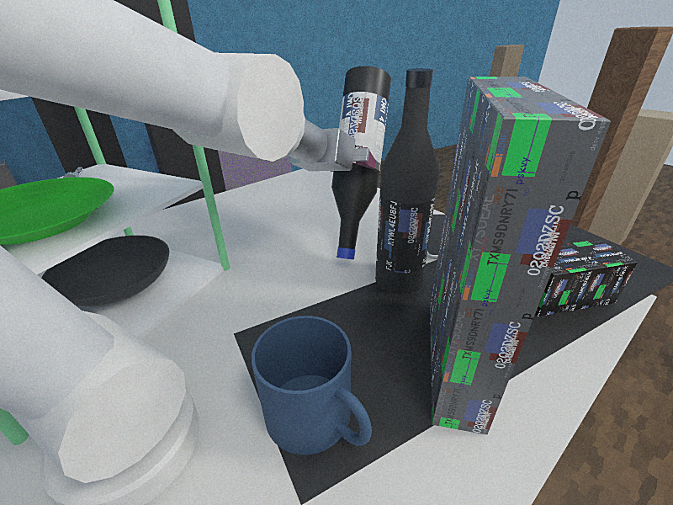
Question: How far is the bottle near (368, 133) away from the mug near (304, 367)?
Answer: The real-world distance between the bottle near (368, 133) and the mug near (304, 367) is approximately 35.9 cm.

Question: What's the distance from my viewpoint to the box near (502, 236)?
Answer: From where the picture was taken, the box near (502, 236) is about 23.1 cm away.

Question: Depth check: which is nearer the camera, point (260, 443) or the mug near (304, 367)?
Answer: Of point (260, 443) and the mug near (304, 367), nearest the camera position is point (260, 443).

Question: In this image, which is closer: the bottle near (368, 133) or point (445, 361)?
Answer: Looking at the bottle near (368, 133) and point (445, 361), what sits nearer the lens is point (445, 361).

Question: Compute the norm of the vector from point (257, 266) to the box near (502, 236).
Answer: The Euclidean distance from point (257, 266) to the box near (502, 236) measures 44.7 cm.

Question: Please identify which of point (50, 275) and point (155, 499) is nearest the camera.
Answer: Of the two, point (50, 275) and point (155, 499), the one nearest the camera is point (155, 499).

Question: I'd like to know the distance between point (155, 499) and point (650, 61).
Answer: The distance of point (155, 499) from point (650, 61) is about 178.5 cm.

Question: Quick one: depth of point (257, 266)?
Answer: The depth of point (257, 266) is 60.2 cm.

